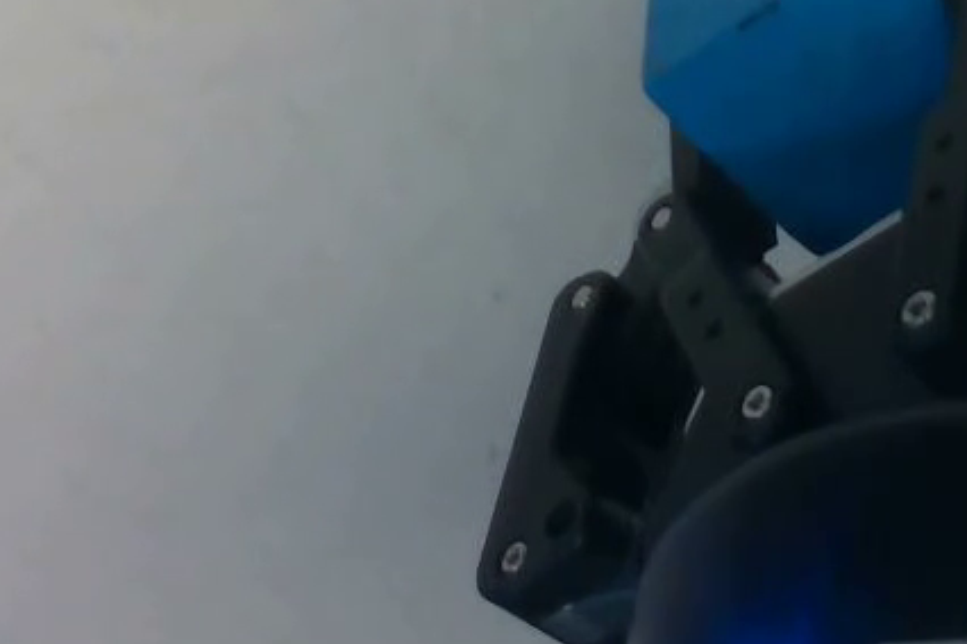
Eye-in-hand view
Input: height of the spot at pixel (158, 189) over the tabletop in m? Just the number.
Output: 0.000
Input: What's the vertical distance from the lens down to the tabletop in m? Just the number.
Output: 0.338
